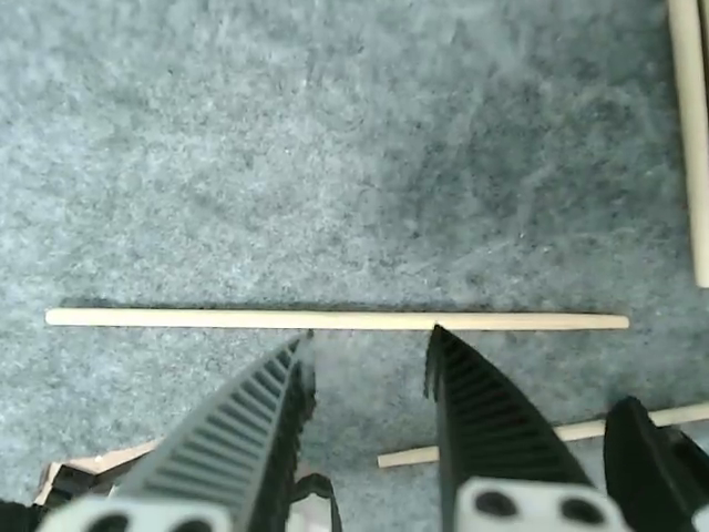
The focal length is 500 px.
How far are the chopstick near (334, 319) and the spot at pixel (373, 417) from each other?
5.1 cm

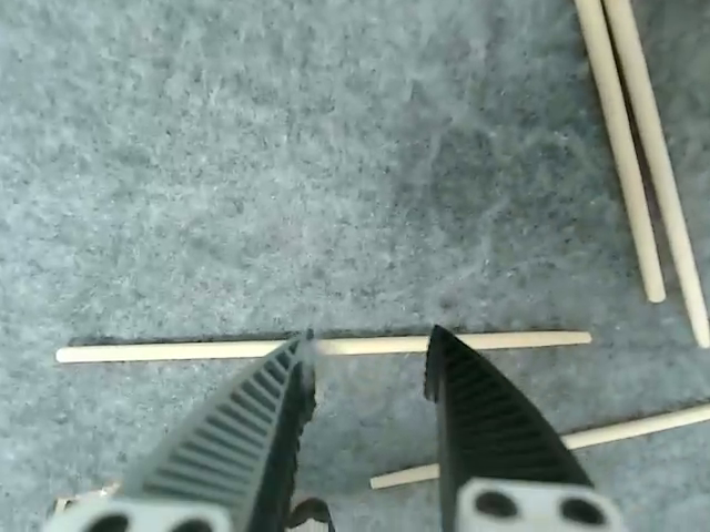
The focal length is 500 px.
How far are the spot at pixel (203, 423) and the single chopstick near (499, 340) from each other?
12.6 cm

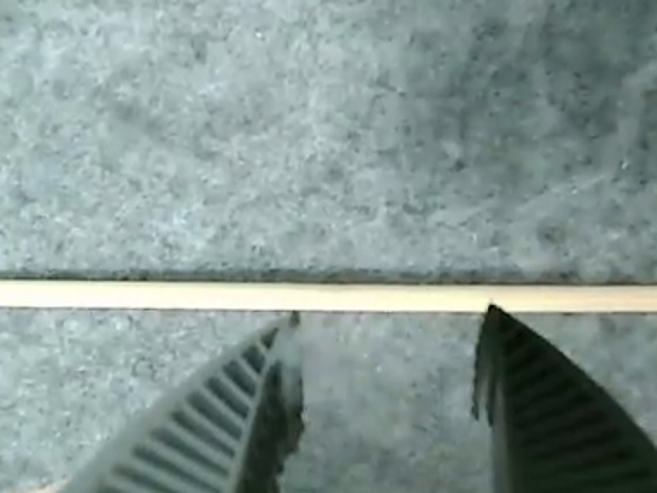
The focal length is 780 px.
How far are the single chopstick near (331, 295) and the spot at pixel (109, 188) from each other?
5.2 cm

